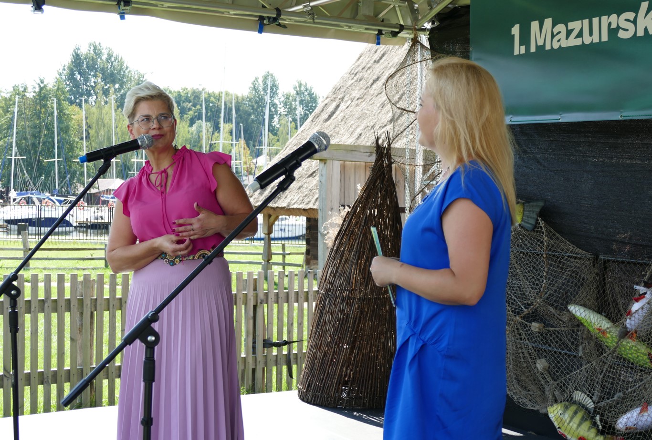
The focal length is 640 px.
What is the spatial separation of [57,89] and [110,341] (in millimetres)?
55933

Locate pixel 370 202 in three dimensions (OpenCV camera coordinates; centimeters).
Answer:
(33, -13, 473)

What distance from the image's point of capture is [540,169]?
4438mm

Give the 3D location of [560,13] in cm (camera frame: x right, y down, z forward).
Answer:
(131, -115, 356)

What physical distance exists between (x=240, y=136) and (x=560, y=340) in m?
70.5

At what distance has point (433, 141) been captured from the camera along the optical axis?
1.93 m

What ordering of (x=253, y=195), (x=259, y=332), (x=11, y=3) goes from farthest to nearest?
(x=253, y=195), (x=259, y=332), (x=11, y=3)

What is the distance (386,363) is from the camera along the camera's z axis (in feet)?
16.0

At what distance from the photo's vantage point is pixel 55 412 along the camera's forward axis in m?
4.76

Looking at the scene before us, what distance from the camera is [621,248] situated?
389 centimetres

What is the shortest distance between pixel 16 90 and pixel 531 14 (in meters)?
55.8

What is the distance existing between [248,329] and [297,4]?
289 cm

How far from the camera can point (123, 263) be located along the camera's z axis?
290cm

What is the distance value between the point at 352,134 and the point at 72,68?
209 feet

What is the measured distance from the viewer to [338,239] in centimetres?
483

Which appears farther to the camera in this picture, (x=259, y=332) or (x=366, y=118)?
(x=366, y=118)

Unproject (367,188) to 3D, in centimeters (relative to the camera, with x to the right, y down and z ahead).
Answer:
(31, -24, 471)

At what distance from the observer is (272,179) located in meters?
2.23

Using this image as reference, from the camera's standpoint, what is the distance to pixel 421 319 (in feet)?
6.29

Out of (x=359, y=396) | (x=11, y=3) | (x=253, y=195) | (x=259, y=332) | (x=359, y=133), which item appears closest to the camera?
(x=11, y=3)

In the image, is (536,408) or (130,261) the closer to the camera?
(130,261)

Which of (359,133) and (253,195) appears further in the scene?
(253,195)

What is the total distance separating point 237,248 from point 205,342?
2567 centimetres
